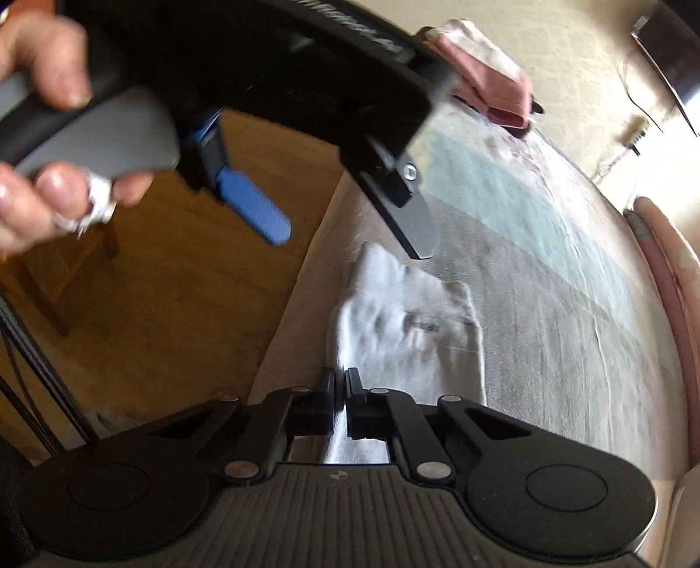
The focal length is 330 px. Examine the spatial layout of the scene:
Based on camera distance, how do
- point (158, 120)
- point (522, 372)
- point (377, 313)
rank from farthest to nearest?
1. point (522, 372)
2. point (377, 313)
3. point (158, 120)

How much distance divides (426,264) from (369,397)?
0.166 m

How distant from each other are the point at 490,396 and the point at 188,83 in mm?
239

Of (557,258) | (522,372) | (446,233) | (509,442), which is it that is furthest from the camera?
(557,258)

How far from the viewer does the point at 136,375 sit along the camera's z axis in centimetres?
52.2

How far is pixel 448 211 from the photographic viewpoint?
29.1 centimetres

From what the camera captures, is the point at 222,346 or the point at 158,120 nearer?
the point at 158,120

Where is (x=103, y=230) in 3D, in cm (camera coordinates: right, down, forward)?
(-48.3, -14.3, 52.3)

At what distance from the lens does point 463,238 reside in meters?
0.279

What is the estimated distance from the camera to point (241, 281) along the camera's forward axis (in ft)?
2.277

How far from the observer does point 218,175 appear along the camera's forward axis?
153mm

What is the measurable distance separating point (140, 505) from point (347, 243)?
20.4cm

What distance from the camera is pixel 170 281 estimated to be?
633mm

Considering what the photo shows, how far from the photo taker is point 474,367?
189 mm

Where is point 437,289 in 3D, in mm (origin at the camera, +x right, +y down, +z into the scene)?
(66, -8, 216)

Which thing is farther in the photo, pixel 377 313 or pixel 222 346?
pixel 222 346

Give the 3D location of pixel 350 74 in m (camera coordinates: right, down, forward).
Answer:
(0.002, -0.053, 0.063)

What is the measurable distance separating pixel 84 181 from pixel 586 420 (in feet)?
1.238

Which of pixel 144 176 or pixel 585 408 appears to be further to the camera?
pixel 585 408

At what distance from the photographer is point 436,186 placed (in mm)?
307

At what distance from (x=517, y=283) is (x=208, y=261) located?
0.625 metres

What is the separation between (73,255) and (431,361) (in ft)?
2.240

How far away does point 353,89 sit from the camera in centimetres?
6.7
